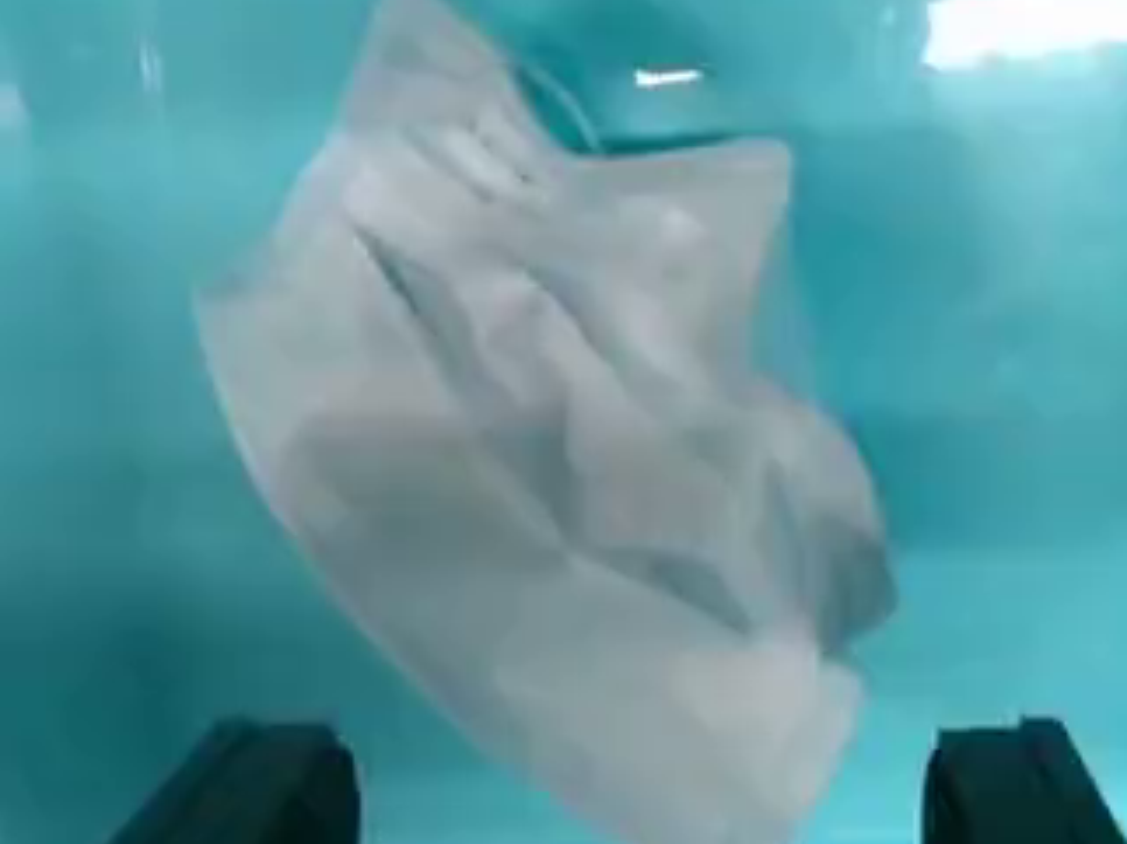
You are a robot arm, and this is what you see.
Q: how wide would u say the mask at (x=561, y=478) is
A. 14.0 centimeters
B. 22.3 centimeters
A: A
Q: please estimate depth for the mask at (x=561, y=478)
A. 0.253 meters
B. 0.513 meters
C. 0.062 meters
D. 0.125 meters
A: A
